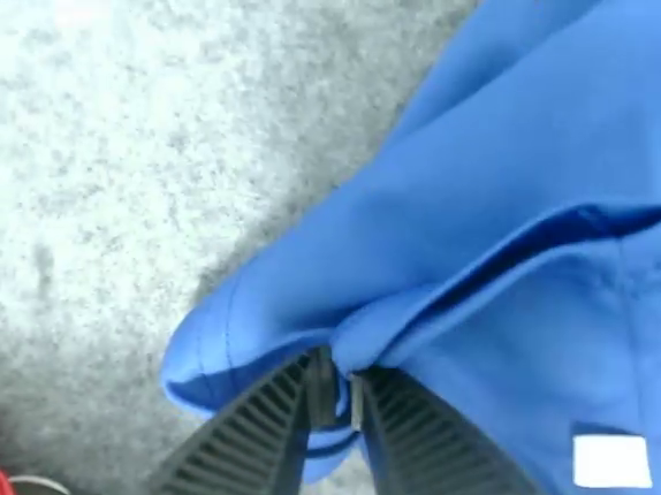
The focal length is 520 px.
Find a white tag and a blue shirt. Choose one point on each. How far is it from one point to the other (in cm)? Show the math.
White tag: at (610, 461), depth: about 14.2 cm
Blue shirt: at (518, 231), depth: about 12.4 cm
Offset across the image: about 6.8 cm
Depth offset = 14.2 - 12.4 = 1.8 cm
Total distance = sqrt(offset across the image^2 + depth offset^2) = sqrt(6.8^2 + 1.8^2) = 7.0 cm
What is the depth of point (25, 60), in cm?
12.3
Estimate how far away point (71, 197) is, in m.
0.132
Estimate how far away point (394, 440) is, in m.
0.097
